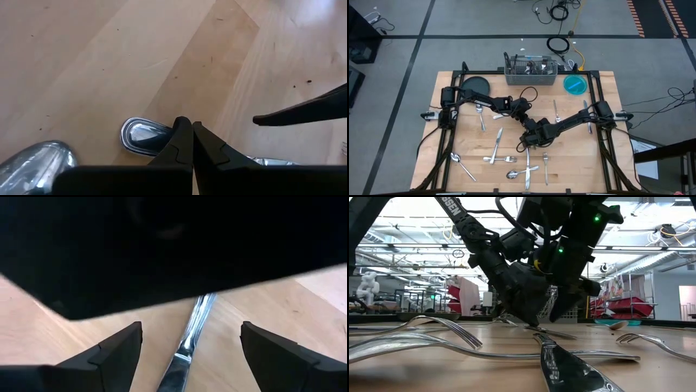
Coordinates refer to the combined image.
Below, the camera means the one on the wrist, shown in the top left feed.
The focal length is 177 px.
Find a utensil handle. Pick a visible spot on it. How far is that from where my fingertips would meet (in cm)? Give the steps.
Where the fingertips would meet: pixel (191, 130), depth ≈ 11.0 cm
Utensil handle: pixel (141, 135), depth ≈ 8.9 cm
Forward = object depth − fingertip depth = 8.9 − 11.0 = -2.1 cm
Right of the fingertips ≈ -2.7 cm
Down from the fingertips ≈ -0.1 cm
Total distance = √(forward² + right² + down²) = √((-2.1)² + (-2.7)² + (-0.1)²) = 3.4 cm
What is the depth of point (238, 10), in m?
0.133
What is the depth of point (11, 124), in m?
0.070
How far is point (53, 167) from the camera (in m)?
0.074
